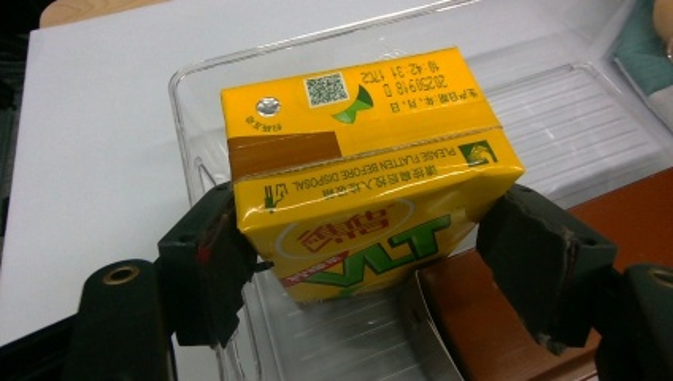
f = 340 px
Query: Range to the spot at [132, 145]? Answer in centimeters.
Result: Around 21.9 centimeters.
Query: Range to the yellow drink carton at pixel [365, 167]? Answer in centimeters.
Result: Around 6.7 centimeters.
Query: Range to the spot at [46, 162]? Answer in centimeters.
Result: Around 21.4 centimeters.
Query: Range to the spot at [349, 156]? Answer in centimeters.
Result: Around 6.8 centimeters.
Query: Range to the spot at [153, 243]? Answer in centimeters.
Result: Around 18.6 centimeters.
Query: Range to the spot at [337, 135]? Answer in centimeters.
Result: Around 7.1 centimeters.
